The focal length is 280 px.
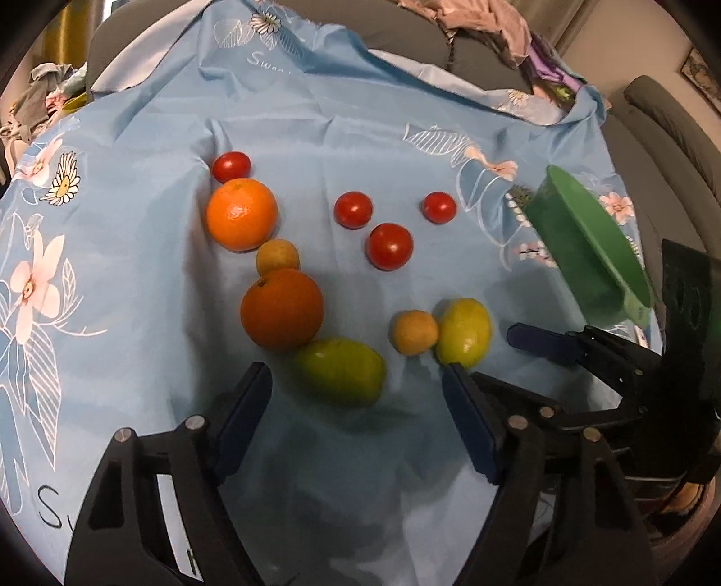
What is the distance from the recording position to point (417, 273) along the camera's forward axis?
195 millimetres

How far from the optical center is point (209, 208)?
0.137m

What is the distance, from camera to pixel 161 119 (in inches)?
6.50

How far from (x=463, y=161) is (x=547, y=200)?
0.350 feet

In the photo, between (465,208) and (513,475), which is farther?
(465,208)

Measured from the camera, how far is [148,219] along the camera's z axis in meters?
0.139

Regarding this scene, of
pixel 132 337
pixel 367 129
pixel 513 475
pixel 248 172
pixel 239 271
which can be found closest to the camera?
pixel 513 475

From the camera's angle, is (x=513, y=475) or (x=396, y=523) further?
(x=396, y=523)

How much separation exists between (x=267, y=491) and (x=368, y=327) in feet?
0.349

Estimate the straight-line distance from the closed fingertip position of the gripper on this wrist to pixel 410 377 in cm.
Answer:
3.8

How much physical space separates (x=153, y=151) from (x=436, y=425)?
10.78 inches

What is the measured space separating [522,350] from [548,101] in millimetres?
776

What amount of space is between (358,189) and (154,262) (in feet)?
0.549

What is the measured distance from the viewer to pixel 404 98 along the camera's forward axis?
39.2 centimetres

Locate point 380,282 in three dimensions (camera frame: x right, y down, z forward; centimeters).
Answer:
(1.2, -0.8, 18.2)

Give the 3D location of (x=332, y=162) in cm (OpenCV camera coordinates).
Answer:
(-2.7, -11.9, 23.0)

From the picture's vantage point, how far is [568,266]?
197 millimetres

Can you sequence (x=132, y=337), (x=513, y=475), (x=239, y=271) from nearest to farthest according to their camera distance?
(x=513, y=475), (x=132, y=337), (x=239, y=271)

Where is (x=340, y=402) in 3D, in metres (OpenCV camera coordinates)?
(-0.010, 0.050, 0.120)

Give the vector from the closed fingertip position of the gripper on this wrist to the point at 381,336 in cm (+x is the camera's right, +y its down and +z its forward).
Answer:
(1.2, -1.0, 3.1)

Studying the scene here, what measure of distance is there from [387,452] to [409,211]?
187 mm

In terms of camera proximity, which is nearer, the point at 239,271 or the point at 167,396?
the point at 167,396

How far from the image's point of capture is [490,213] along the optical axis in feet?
0.814

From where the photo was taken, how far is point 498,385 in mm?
115

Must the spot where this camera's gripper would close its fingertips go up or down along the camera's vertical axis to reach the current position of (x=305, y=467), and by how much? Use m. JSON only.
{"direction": "down", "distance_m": 0.037}

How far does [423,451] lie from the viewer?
0.366ft

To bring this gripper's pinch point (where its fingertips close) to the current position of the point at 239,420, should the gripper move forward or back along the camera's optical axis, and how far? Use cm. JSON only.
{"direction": "back", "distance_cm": 5.4}
